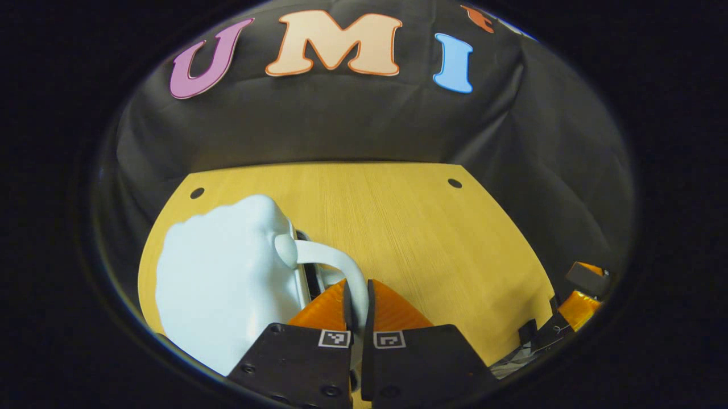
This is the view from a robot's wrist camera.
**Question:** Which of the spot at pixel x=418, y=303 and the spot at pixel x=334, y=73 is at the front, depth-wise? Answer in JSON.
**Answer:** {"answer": "spot at pixel x=418, y=303"}

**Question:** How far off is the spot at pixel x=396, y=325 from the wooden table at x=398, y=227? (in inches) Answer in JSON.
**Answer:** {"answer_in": 12.5}

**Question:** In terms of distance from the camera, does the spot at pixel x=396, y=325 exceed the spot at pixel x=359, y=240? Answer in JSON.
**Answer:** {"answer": false}

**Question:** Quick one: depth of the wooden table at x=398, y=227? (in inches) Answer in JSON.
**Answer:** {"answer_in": 15.3}

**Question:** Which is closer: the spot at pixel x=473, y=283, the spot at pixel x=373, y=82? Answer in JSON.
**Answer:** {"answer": "spot at pixel x=473, y=283"}

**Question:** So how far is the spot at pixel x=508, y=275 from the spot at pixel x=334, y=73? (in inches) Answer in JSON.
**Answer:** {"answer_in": 27.8}

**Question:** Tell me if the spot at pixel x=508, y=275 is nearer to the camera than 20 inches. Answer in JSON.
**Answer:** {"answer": true}

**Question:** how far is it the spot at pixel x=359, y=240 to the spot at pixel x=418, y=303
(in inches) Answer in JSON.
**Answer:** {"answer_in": 7.0}

